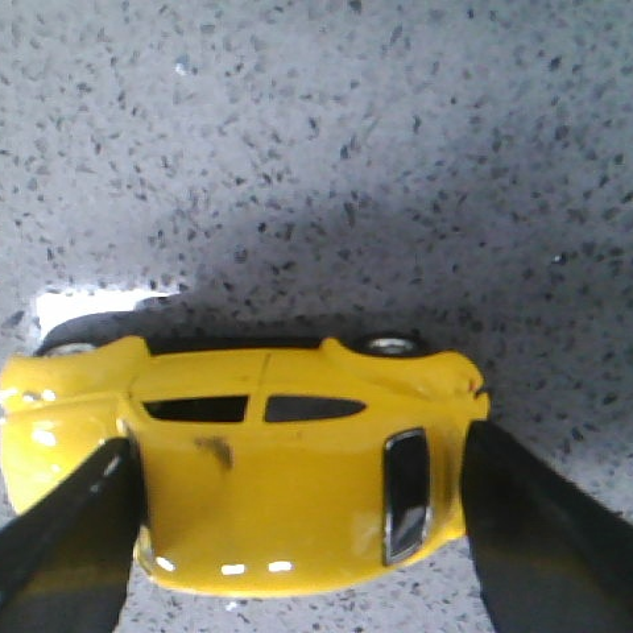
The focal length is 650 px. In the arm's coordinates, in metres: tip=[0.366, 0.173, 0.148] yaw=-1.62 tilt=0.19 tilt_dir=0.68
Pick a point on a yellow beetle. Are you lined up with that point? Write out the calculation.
Yellow beetle: at (302, 460)
Where the gripper would land: (310, 479)
Error right in the picture ≈ 0.000 m
Error up in the picture ≈ 0.007 m
Picture right, in the arm's axes = (cos(yaw), sin(yaw)) = (cos(-1.62), sin(-1.62)) = (-0.049, -0.999)
Picture up, in the arm's axes = (-sin(yaw), cos(yaw)) = (0.999, -0.049)
Move = error right × picture right + error up × picture up = 0.000 × (-0.049, -0.999) + 0.007 × (0.999, -0.049) = (0.007, 0.000) m
Target = tip + move = (0.366, 0.173) + (0.007, 0.000) = (0.373, 0.173) m
Distance to move = √(0.007² + 0.000²) = 0.007 m
Lined up (within 0.02 m)? 0.007 < 0.02, so yes
